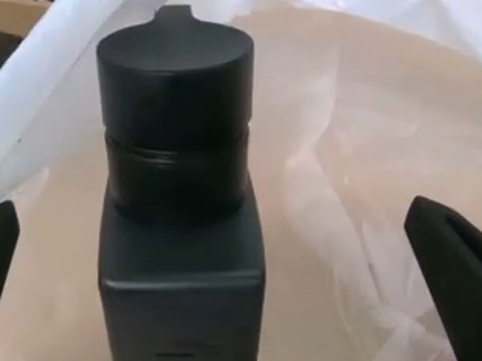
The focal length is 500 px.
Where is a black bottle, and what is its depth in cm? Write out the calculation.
Pixel: (182, 259)
Edges: (99, 247), (261, 245)
Size in pixels = sqrt((261 - 99)**2 + (247 - 245)**2) = 162 px
Real size ~ 3.2 cm
Distance from the camera = focal length * real size / size in pixels = 500 * 3.2 / 162 = 9.9 cm
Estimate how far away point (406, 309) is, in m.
0.214
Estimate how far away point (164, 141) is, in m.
0.091
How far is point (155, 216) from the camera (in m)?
0.102
